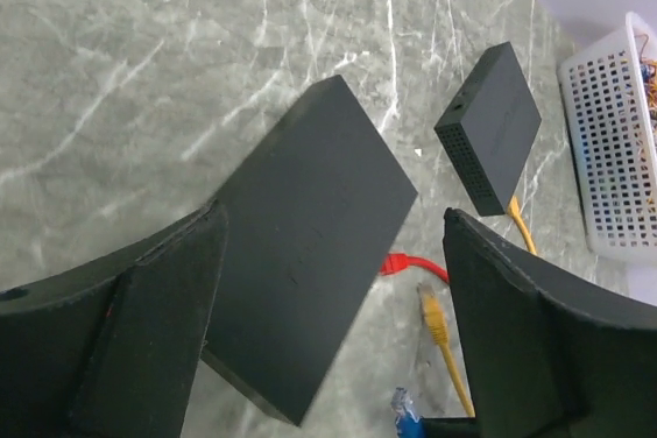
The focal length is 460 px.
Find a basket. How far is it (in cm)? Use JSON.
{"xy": [627, 223], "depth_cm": 57.7}
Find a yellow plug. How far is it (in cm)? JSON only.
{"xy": [432, 312], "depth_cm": 32.6}
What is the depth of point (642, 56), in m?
0.691
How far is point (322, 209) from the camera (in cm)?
24.2
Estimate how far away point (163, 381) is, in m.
0.103
